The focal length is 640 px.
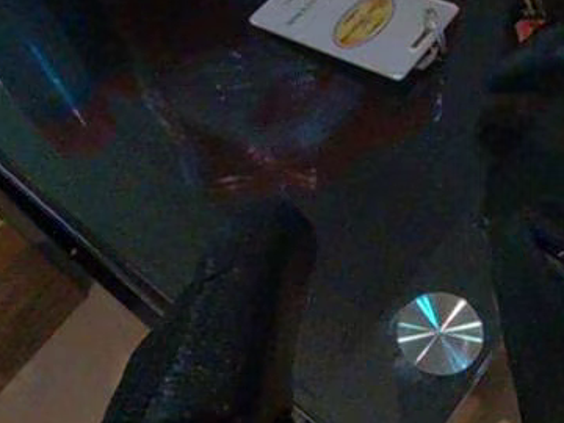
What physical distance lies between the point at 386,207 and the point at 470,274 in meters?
0.041

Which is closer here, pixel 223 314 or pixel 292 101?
pixel 223 314

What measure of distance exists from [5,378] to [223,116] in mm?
748

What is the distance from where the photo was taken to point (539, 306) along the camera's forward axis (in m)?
0.077

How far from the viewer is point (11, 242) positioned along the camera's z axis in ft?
2.538

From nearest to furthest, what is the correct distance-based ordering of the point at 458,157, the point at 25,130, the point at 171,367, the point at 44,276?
the point at 171,367 < the point at 458,157 < the point at 25,130 < the point at 44,276

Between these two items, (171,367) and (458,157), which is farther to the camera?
(458,157)

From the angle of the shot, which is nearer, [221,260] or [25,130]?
[221,260]

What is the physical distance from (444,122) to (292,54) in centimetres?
7.9

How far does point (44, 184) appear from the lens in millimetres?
278

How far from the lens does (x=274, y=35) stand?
293 mm

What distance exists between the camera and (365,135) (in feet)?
0.844

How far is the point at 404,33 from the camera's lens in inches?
10.59

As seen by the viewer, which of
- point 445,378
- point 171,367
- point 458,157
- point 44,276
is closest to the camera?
point 171,367

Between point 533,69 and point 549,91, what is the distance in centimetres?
1.4

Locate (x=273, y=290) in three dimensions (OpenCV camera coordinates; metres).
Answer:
(-0.001, 0.010, 0.076)

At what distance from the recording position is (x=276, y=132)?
0.875ft

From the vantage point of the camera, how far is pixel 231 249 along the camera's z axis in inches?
3.15

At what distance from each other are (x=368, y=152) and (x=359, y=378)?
90 millimetres

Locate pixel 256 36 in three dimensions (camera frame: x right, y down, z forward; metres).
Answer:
(-0.012, -0.081, 0.295)

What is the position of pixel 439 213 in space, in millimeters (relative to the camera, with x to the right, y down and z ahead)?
(60, 2, 235)

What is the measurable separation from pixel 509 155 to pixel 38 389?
0.821 m

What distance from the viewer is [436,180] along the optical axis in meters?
0.241
